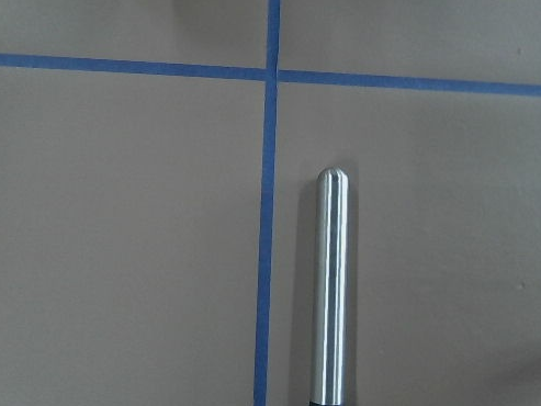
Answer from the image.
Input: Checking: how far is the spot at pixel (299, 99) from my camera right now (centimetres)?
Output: 40.8 centimeters
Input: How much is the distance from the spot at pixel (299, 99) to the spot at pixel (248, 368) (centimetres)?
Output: 21.3 centimeters
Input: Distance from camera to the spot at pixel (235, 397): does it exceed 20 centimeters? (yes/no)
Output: Yes
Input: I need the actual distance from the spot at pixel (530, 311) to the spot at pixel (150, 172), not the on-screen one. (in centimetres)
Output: 31.9 centimeters
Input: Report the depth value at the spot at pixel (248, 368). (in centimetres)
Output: 38.7 centimeters
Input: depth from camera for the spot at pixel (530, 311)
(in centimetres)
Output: 41.3 centimeters
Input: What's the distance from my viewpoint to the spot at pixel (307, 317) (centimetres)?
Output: 39.5 centimeters
